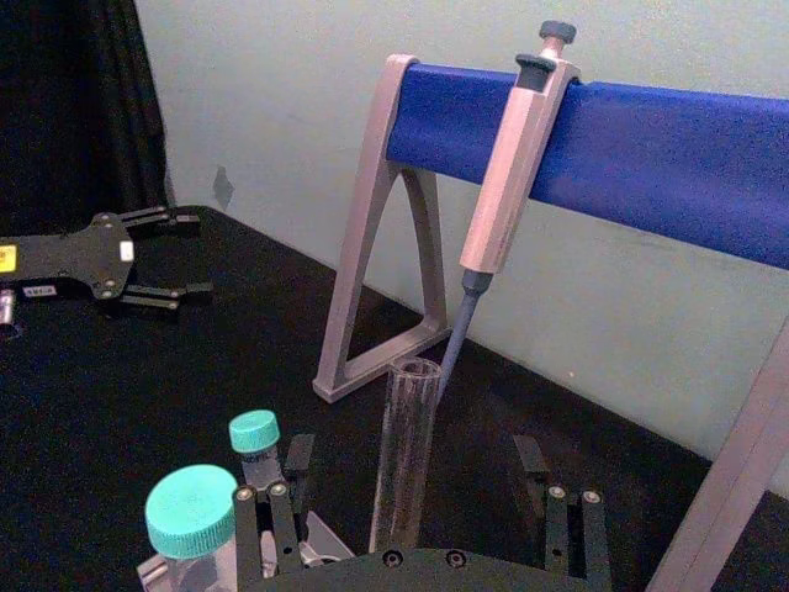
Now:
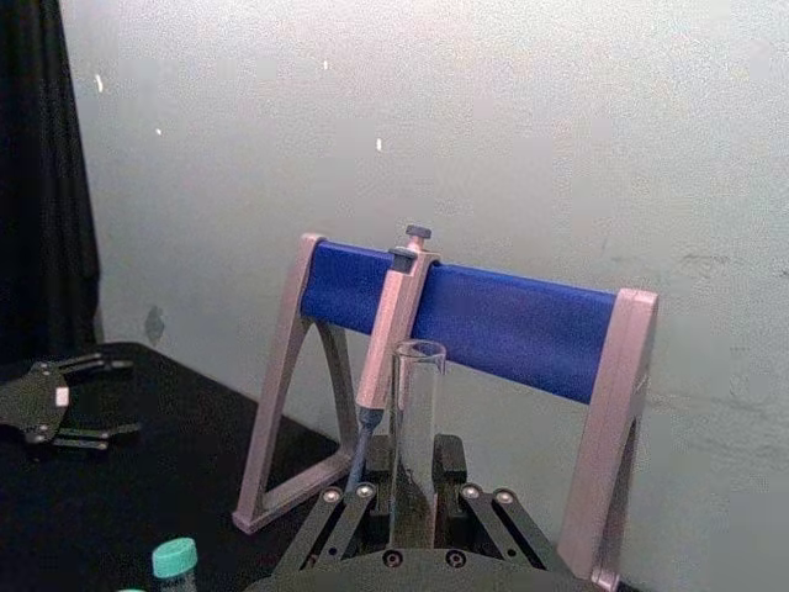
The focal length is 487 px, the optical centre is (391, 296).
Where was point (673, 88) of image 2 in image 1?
out of view
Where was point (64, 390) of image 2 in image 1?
[129, 244]
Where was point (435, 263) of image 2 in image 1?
[575, 80]
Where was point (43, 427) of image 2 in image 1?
[110, 282]
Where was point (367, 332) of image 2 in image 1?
[474, 178]
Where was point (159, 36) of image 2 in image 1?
out of view
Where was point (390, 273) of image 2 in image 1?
[515, 91]
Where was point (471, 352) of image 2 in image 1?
[620, 202]
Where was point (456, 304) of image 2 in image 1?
[604, 136]
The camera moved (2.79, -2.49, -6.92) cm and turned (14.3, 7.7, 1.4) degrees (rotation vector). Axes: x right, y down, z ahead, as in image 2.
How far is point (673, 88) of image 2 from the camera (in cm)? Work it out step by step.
Match in image 1: out of view, so can't triangulate
Estimated depth ≈ 34.5 cm
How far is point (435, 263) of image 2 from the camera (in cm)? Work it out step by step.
Match in image 1: (575, 80)
Lens distortion: small
Corrected for the turn = (575, 80) rotated by (-14.3, -7.7, -1.4) degrees = (490, 216)
Disparity in x = 490 − 435 = 55 px
Pixels from centre = 490 − 391 = 99 px
Depth = (focal length × move right − pixels from centre × move ahead) / disparity = (487 × 2.79 − 99 × (-6.92)) / 55 = (1358.73 − (-685.08)) / 55 = 2043.81 / 55 = 37.2 cm
